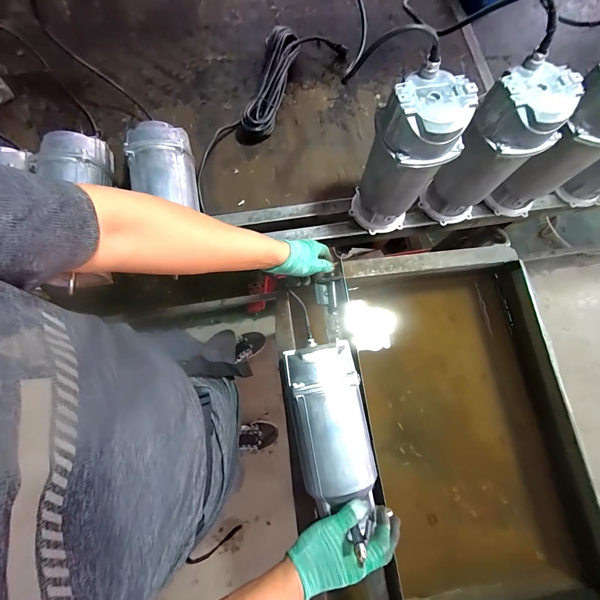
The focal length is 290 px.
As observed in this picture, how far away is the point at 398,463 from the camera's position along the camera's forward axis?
73.9 cm

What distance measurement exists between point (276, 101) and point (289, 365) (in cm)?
65.3

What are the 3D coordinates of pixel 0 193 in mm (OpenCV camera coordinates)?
(-223, -79, 221)

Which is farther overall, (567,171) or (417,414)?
(417,414)

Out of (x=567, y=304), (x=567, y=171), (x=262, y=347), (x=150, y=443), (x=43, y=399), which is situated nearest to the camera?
(x=43, y=399)

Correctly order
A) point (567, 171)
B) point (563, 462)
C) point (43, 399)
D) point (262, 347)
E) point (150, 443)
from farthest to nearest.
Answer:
point (262, 347), point (563, 462), point (567, 171), point (150, 443), point (43, 399)

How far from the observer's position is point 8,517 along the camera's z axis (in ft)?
0.500

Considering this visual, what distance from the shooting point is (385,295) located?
809mm

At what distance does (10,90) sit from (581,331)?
245.4cm

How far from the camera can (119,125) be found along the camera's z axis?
2.578 ft

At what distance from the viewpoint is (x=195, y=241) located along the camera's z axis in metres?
0.393

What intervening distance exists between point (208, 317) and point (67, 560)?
4.281 ft

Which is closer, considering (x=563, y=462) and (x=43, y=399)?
(x=43, y=399)

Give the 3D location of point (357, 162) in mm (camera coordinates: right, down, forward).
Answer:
(142, -342, 725)

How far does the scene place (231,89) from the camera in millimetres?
798

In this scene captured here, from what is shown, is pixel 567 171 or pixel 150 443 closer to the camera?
pixel 150 443

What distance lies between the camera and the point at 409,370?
80.9 cm

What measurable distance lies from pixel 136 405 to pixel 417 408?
0.728 metres

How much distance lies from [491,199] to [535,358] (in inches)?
15.95

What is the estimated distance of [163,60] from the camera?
0.812m

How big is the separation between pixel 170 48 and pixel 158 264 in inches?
32.50

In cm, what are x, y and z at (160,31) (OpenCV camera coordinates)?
(-40.8, -78.7, 85.7)

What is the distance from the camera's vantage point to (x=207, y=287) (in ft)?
4.710
